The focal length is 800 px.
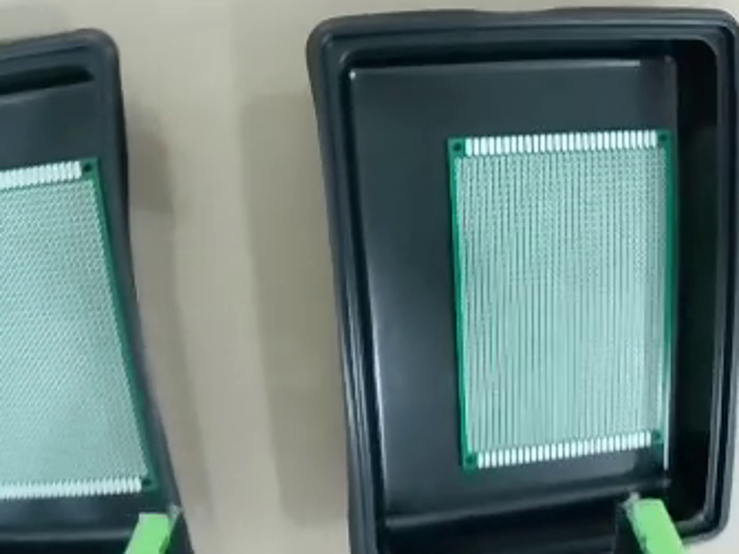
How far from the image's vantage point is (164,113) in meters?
0.249

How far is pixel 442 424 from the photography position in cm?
28.1

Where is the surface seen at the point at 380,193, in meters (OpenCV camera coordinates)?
(0.004, -0.027, 0.260)

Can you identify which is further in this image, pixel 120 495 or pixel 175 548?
pixel 120 495

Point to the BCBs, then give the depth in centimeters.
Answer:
(559,299), 27.4 centimeters

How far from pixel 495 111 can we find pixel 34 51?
0.480ft

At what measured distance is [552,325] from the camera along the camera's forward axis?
27.6 centimetres

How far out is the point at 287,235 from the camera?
26.2cm

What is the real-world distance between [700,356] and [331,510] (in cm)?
14.5

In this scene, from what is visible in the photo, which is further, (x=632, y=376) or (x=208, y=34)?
(x=632, y=376)

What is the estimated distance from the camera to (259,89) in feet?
0.821

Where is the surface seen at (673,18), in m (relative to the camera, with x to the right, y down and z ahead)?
(0.094, -0.080, 0.226)

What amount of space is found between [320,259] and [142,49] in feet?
0.299

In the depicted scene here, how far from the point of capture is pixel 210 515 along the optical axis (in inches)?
11.15

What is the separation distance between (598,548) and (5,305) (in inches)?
8.95

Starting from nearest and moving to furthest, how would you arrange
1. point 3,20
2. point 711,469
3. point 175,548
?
1. point 175,548
2. point 3,20
3. point 711,469

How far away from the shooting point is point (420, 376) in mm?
276

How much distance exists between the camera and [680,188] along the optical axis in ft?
0.869
